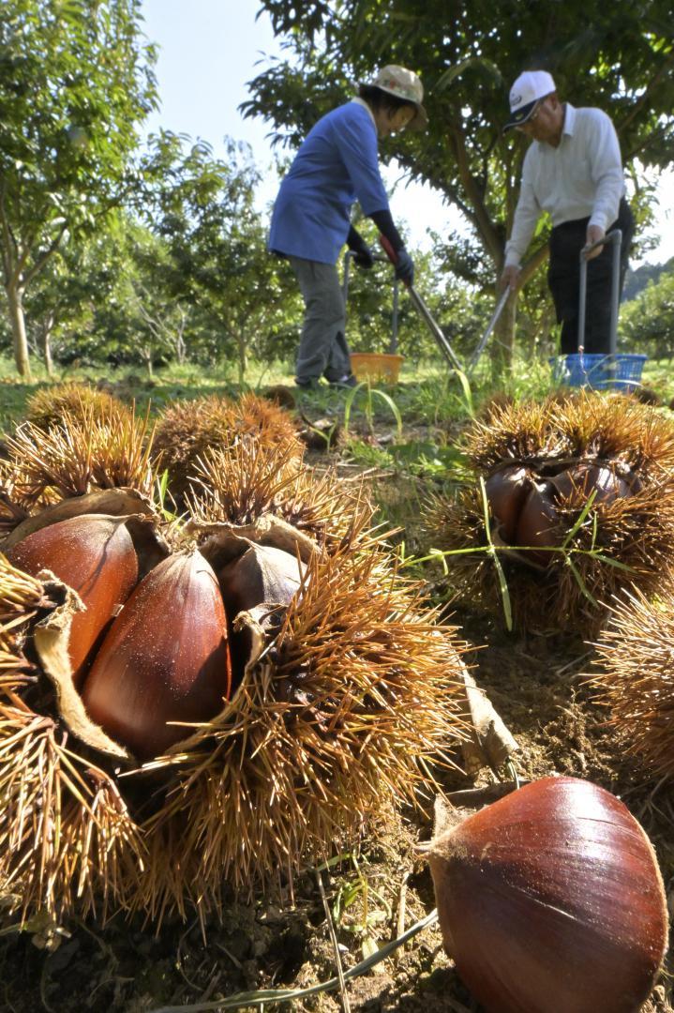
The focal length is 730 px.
What would you say the width of the dark trousers near 596,280 is? Give it in feet.
Answer:
Approx. 1.2 feet
Next, the distance between the dark trousers near 596,280 and the gray trousers near 321,322. Give it in feet.
Answer:
Approx. 4.6 feet
From this vantage point, how far off is the dark trousers near 596,280? Give it in feet.
Answer:
Approx. 11.2 feet
Depth estimate for the gray trousers near 321,322, please. Give it in feet.
Answer:
Approx. 12.8 feet
